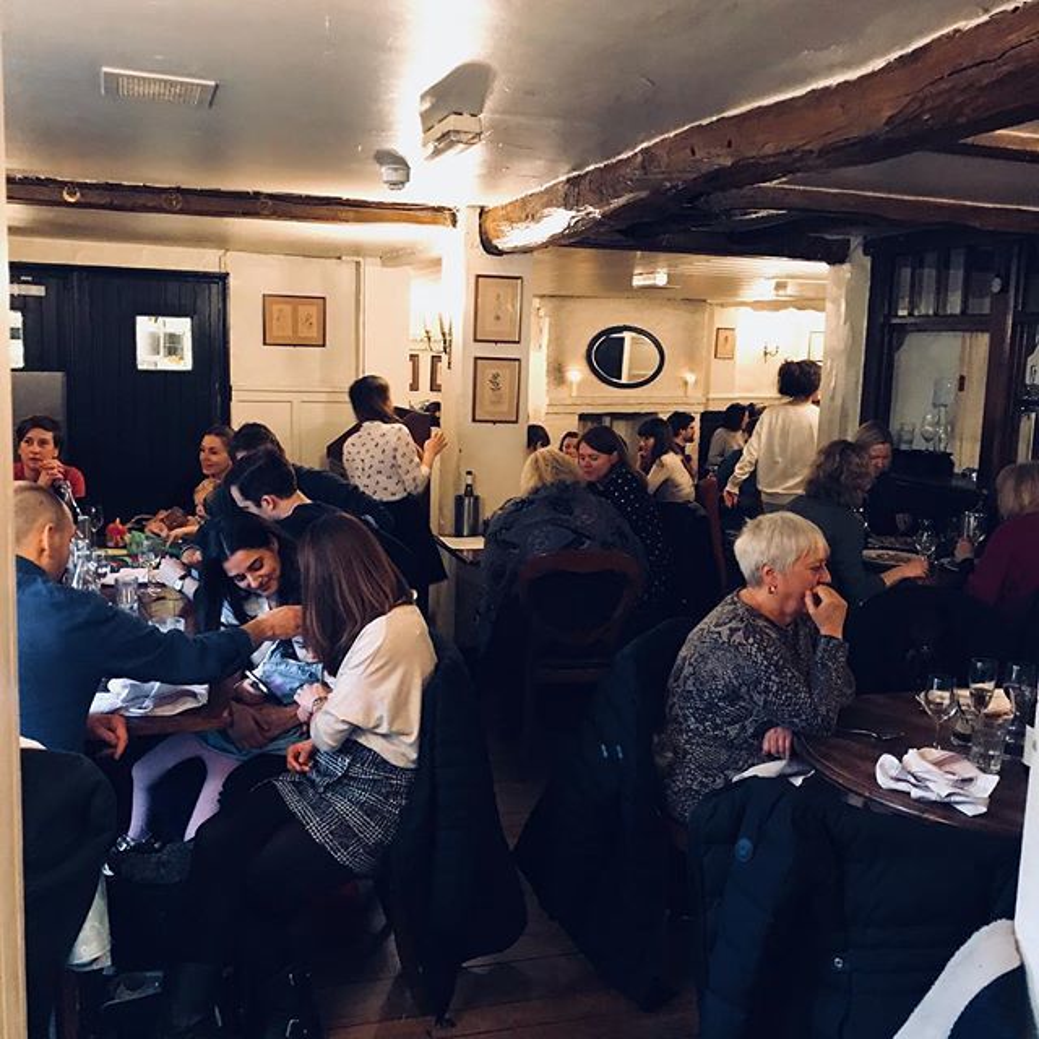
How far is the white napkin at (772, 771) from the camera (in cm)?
261.7
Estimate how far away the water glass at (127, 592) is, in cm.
349.2
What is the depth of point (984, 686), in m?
2.75
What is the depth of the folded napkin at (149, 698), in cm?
278.9
